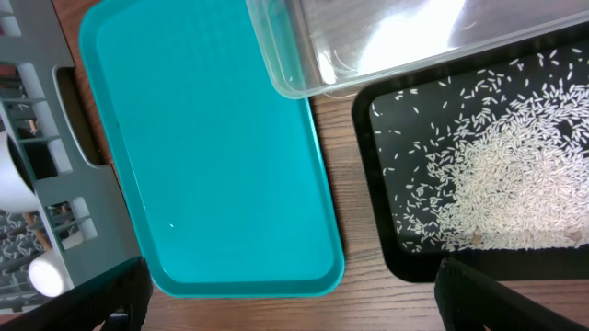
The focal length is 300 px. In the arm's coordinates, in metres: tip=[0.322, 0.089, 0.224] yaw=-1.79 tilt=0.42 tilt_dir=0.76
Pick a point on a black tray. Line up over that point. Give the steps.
Black tray: at (555, 263)
Where the gripper would land: (369, 157)
Error right in the image ~ 0.162 m
Error up in the image ~ -0.080 m
Image right, in the arm's axes = (cos(yaw), sin(yaw)) = (cos(-1.79), sin(-1.79)) = (-0.217, -0.976)
Image up, in the arm's axes = (-sin(yaw), cos(yaw)) = (0.976, -0.217)
Move = error right * image right + error up * image up = 0.162 * (-0.217, -0.976) + (-0.080) * (0.976, -0.217) = (-0.113, -0.141) m
Target = tip + move = (0.322, 0.089) + (-0.113, -0.141) = (0.209, -0.052) m
Length of the move = sqrt((-0.113)**2 + (-0.141)**2) = 0.181 m
Lined up to begin with (within 0.02 m)? 0.181 >= 0.02, so no
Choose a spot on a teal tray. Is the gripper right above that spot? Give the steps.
Teal tray: at (213, 142)
Where the gripper would land: (369, 157)
Error right in the image ~ -0.189 m
Error up in the image ~ 0.003 m
Image right, in the arm's axes = (cos(yaw), sin(yaw)) = (cos(-1.79), sin(-1.79)) = (-0.217, -0.976)
Image up, in the arm's axes = (-sin(yaw), cos(yaw)) = (0.976, -0.217)
Move = error right * image right + error up * image up = -0.189 * (-0.217, -0.976) + 0.003 * (0.976, -0.217) = (0.044, 0.184) m
Target = tip + move = (0.322, 0.089) + (0.044, 0.184) = (0.366, 0.273) m
Length of the move = sqrt(0.044**2 + 0.184**2) = 0.189 m
Lined up (within 0.02 m)? 0.189 >= 0.02, so no
